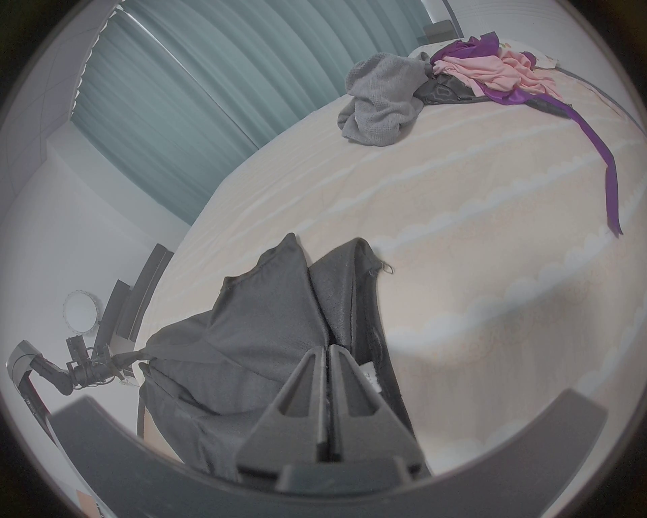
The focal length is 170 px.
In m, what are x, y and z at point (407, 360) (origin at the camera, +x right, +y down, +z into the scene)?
(0.051, 0.062, 0.092)

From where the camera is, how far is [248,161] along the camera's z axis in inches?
39.55

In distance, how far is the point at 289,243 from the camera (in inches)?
7.74

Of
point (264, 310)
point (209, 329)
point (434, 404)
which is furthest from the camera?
point (209, 329)

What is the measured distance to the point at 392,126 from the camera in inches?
7.61

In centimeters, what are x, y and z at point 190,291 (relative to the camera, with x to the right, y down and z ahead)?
(-31.1, 7.7, 34.4)

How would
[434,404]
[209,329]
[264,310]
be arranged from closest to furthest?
[434,404], [264,310], [209,329]

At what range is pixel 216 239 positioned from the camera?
0.411m

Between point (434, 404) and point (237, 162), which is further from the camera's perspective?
point (237, 162)

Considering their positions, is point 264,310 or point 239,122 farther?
point 239,122

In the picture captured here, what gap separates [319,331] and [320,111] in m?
1.048

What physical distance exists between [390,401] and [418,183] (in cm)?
18.7

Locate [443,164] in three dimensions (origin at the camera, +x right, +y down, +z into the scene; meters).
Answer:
(0.130, -0.102, 0.151)

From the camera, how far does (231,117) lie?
42.92 inches

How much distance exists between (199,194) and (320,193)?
220.9 cm

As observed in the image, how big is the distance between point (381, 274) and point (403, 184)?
105 mm

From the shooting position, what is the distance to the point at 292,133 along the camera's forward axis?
724 millimetres

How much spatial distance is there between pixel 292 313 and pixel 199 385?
18.5 cm

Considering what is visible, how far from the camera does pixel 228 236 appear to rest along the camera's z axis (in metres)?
0.364

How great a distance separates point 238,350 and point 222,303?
8.0 centimetres

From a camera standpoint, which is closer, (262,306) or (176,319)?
(262,306)

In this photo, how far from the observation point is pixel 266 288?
0.178 m

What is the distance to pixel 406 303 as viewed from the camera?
0.111 m
